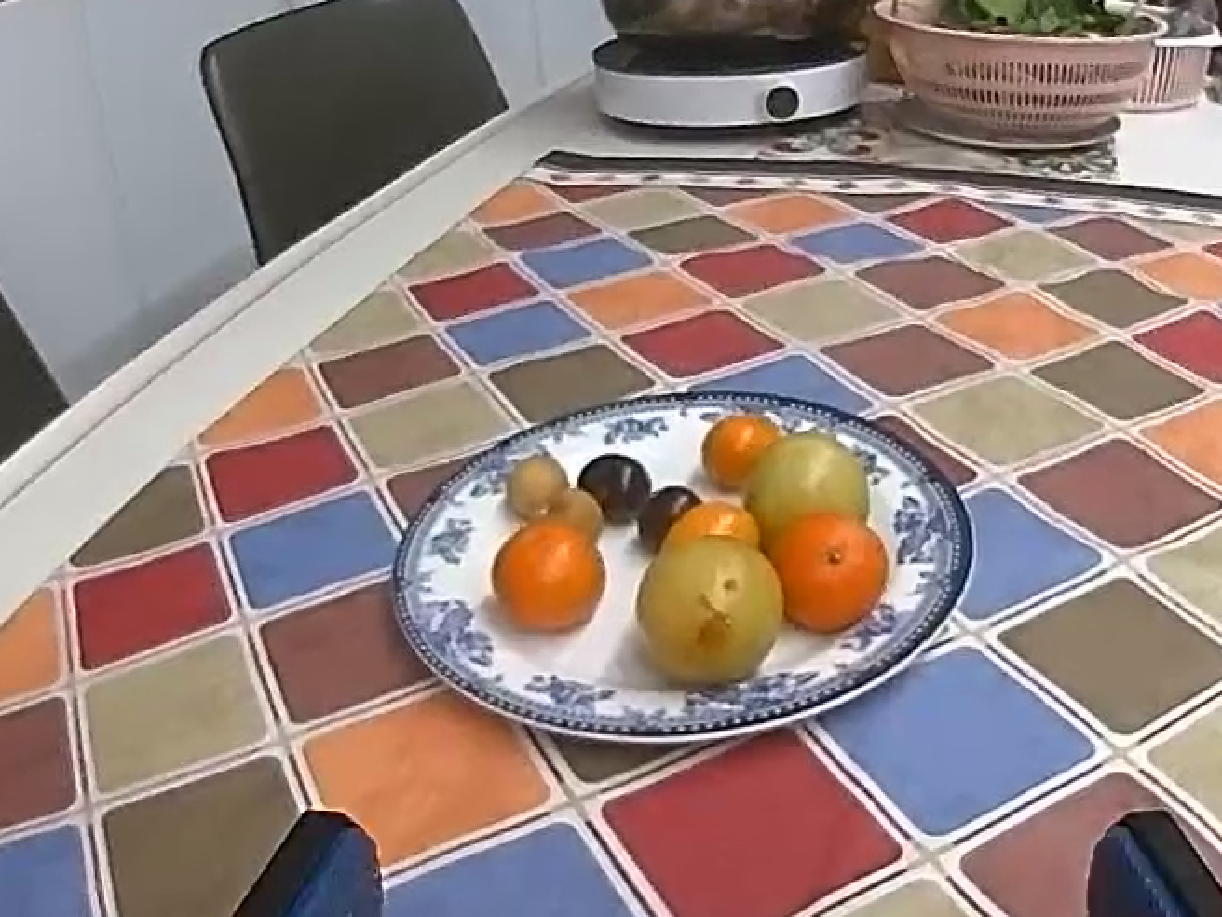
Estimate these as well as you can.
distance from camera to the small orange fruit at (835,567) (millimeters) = 382
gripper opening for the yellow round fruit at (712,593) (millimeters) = 46
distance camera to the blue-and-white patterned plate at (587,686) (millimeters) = 371
